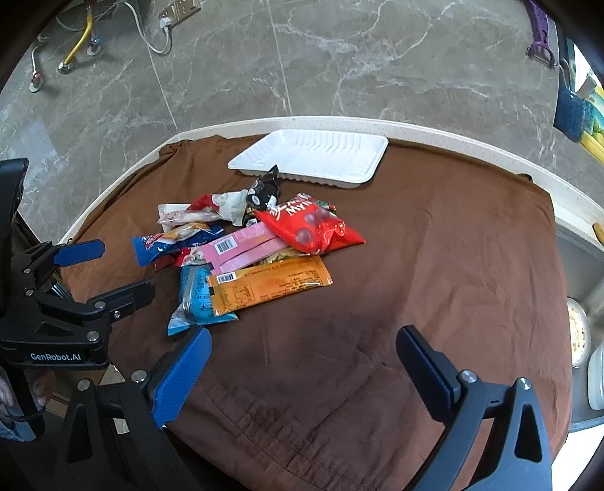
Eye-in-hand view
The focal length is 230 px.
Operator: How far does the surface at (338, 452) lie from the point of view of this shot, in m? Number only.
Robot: 0.137
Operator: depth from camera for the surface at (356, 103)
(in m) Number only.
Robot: 0.390
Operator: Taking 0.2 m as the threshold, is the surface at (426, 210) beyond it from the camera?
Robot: yep
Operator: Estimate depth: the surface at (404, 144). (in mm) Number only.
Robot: 397
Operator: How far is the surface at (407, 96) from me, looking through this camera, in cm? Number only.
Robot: 33.1
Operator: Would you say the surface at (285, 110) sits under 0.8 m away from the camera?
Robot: yep
